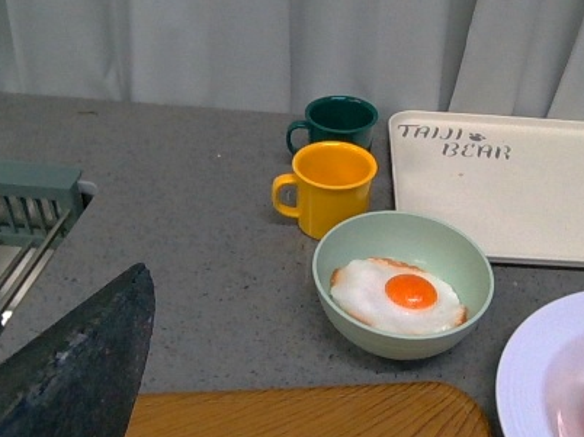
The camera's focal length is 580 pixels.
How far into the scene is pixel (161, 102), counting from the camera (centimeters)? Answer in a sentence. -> The camera is 76.9cm from pixel (161, 102).
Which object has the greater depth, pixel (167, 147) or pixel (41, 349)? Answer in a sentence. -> Pixel (167, 147) is further.
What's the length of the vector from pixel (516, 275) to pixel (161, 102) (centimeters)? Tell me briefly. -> Just about 49.6cm.
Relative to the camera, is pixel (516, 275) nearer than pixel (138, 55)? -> yes
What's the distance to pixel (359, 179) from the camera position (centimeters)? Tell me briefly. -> About 54.1cm.
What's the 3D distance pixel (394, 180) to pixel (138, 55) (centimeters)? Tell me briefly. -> About 36.2cm apart.
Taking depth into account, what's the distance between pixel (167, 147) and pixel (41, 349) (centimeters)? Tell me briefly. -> Roughly 62.6cm.
